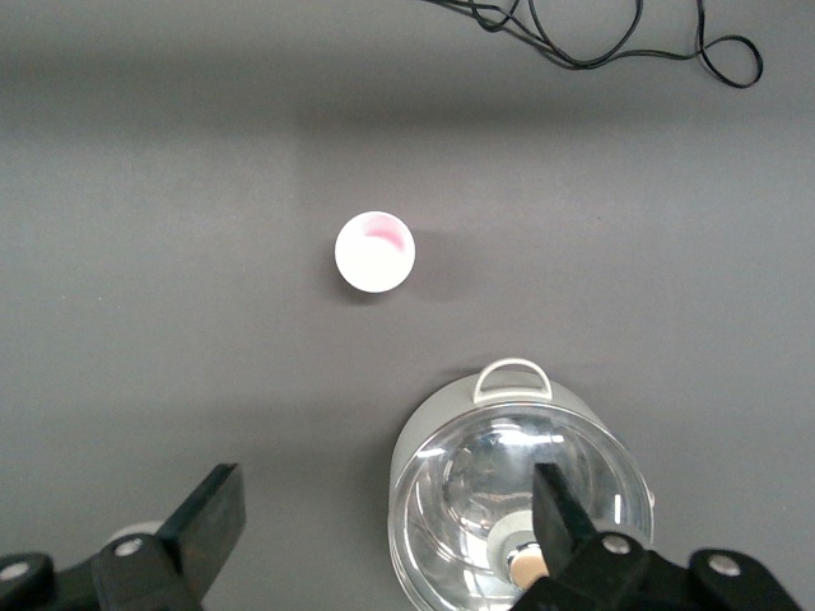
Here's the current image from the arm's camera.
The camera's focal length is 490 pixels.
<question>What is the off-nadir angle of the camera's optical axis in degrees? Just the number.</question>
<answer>5</answer>
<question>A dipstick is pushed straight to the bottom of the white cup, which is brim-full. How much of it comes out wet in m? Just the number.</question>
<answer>0.066</answer>
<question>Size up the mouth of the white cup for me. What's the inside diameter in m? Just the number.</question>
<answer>0.070</answer>
